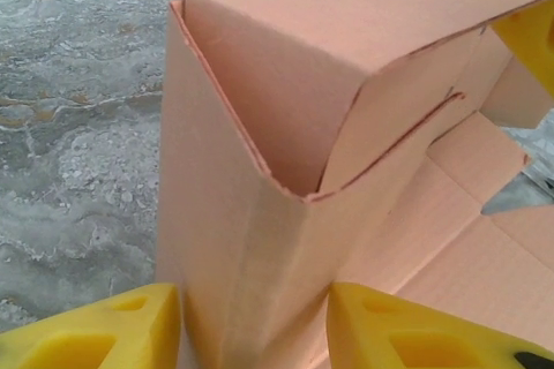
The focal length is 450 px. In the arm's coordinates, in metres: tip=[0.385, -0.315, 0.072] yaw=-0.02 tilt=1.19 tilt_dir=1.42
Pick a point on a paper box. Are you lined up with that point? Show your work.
Paper box: at (330, 151)
Going straight down, the gripper lands at: (252, 308)
Error right in the picture ~ -0.007 m (measured parallel to the ground, though from here the point appears right of the landing spot)
Error up in the picture ~ 0.000 m
Picture right, in the arm's axes = (cos(yaw), sin(yaw)) = (cos(-0.02), sin(-0.02)) = (1.000, -0.020)
Picture up, in the arm's axes = (-sin(yaw), cos(yaw)) = (0.020, 1.000)
Move = error right * picture right + error up * picture up = -0.007 * (1.000, -0.020) + 0.000 * (0.020, 1.000) = (-0.007, 0.000) m
Goal = tip + move = (0.385, -0.315) + (-0.007, 0.000) = (0.378, -0.315) m
Length of the move = sqrt((-0.007)**2 + 0.000**2) = 0.007 m
Lined up (within 0.02 m)? 0.007 < 0.02, so yes
